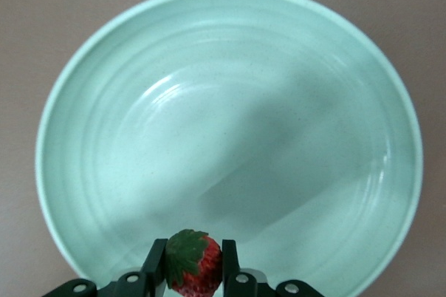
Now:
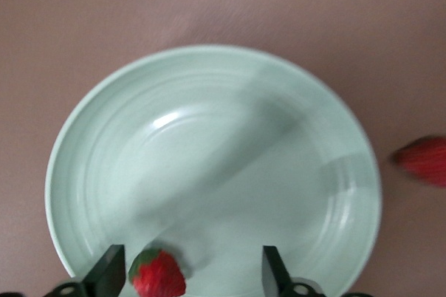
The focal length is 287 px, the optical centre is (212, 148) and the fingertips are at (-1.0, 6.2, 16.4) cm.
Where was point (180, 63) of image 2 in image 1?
[199, 8]
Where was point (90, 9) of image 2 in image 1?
out of view
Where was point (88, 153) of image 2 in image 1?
[87, 117]
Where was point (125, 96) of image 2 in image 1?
[131, 48]
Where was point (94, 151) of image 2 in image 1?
[93, 115]
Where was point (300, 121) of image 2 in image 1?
[344, 94]
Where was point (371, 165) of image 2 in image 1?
[418, 154]
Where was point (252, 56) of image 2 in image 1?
[285, 0]
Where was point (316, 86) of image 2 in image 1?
[364, 47]
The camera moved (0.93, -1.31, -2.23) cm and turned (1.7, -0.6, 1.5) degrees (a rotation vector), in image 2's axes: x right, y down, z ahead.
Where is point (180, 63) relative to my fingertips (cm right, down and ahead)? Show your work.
Match in image 1: (199, 8)
Lens distortion: small
With the camera's turn undone = (199, 8) rotated by (-1.7, 0.6, -1.5) degrees = (199, 19)
Shift in y = 19 − 63 = -44 px
Pixels from centre = 19 − 148 = -129 px
Depth = (focal length × move down − pixels from centre × move ahead) / shift = (287 × (-1.31) − (-129) × (-2.23)) / (-44) = (-375.97 − 287.67) / (-44) = -663.64 / (-44) = 15.1 cm
Right of the camera = (x − centre x) × depth / focal length = (180 − 212) × 15.1 / 287 = -1.7 cm
Down from the camera = (y − centre y) × depth / focal length = (63 − 148) × 15.1 / 287 = -4.5 cm
Offset = (right, down, depth) − fingertips = (-1.7, -4.5, 15.1) − (-1.0, 6.2, 16.4) = (-0.7, -10.7, -1.3) cm
If I closed now, would that point be between the fingertips? no
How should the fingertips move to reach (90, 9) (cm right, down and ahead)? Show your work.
Match in image 1: out of view, so can't triangulate
Depth ≈ 16.2 cm
Right of the camera = (x − centre x) × depth / focal length = (90 − 212) × 16.2 / 287 = -6.9 cm
Down from the camera = (y − centre y) × depth / focal length = (9 − 148) × 16.2 / 287 = -7.8 cm
Offset = (right, down, depth) − fingertips = (-6.9, -7.8, 16.2) − (-1.0, 6.2, 16.4) = (-5.9, -14.0, -0.2) cm
If I closed now, would that point be between the fingertips? no
